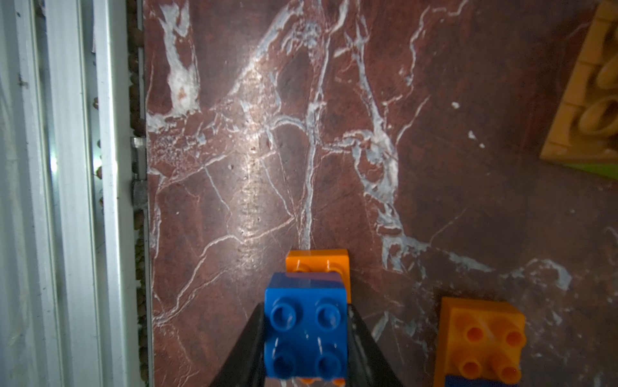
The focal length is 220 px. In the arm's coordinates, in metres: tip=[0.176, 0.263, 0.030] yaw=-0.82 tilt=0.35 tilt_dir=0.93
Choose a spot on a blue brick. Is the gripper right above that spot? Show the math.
Blue brick: pixel (306, 321)
Where the gripper would land: (305, 314)
Error right in the image: about 0.001 m
Error up in the image: about 0.006 m (as if seen from straight overhead; perspective puts the point's pixel below the landing spot)
Image right, in the arm's axes = (cos(yaw), sin(yaw)) = (cos(-0.82), sin(-0.82)) = (0.682, -0.731)
Image up, in the arm's axes = (-sin(yaw), cos(yaw)) = (0.731, 0.682)
Move = error right * image right + error up * image up = 0.001 * (0.682, -0.731) + 0.006 * (0.731, 0.682) = (0.005, 0.003) m
Target = tip + move = (0.176, 0.263) + (0.005, 0.003) = (0.181, 0.266) m
Distance to move = sqrt(0.005^2 + 0.003^2) = 0.006 m
Lined up (within 0.02 m)? 0.006 < 0.02, so yes
